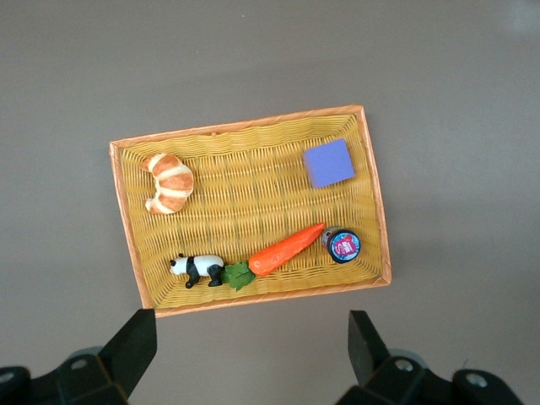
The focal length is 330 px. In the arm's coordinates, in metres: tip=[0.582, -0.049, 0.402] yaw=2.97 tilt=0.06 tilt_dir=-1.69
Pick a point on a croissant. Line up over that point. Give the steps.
Croissant: at (173, 176)
Spot straight below the gripper: (268, 235)
Gap right in the image ≈ -0.144 m
Gap up in the image ≈ 0.101 m
Image right, in the arm's axes = (cos(yaw), sin(yaw)) = (cos(2.97), sin(2.97)) = (-0.985, 0.171)
Image up, in the arm's axes = (-sin(yaw), cos(yaw)) = (-0.171, -0.985)
Move = gap right × image right + gap up × image up = -0.144 × (-0.985, 0.171) + 0.101 × (-0.171, -0.985) = (0.125, -0.124) m
Target = tip + move = (0.582, -0.049) + (0.125, -0.124) = (0.707, -0.173) m
Length of the move = √(0.125² + (-0.124)²) = 0.176 m
Lined up to begin with (within 0.02 m)? 0.176 ≥ 0.02, so no
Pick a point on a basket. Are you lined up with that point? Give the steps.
Basket: at (254, 197)
Spot straight below the gripper: (268, 235)
Gap right in the image ≈ -0.021 m
Gap up in the image ≈ 0.065 m
Image right, in the arm's axes = (cos(yaw), sin(yaw)) = (cos(2.97), sin(2.97)) = (-0.985, 0.171)
Image up, in the arm's axes = (-sin(yaw), cos(yaw)) = (-0.171, -0.985)
Move = gap right × image right + gap up × image up = -0.021 × (-0.985, 0.171) + 0.065 × (-0.171, -0.985) = (0.010, -0.068) m
Target = tip + move = (0.582, -0.049) + (0.010, -0.068) = (0.592, -0.117) m
Length of the move = √(0.010² + (-0.068)²) = 0.069 m
Lined up (within 0.02 m)? 0.069 ≥ 0.02, so no
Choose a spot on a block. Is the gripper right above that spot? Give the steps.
Block: at (329, 164)
Spot straight below the gripper: (268, 235)
Gap right in the image ≈ 0.097 m
Gap up in the image ≈ 0.113 m
Image right, in the arm's axes = (cos(yaw), sin(yaw)) = (cos(2.97), sin(2.97)) = (-0.985, 0.171)
Image up, in the arm's axes = (-sin(yaw), cos(yaw)) = (-0.171, -0.985)
Move = gap right × image right + gap up × image up = 0.097 × (-0.985, 0.171) + 0.113 × (-0.171, -0.985) = (-0.115, -0.095) m
Target = tip + move = (0.582, -0.049) + (-0.115, -0.095) = (0.467, -0.144) m
Length of the move = √((-0.115)² + (-0.095)²) = 0.149 m
Lined up (within 0.02 m)? 0.149 ≥ 0.02, so no
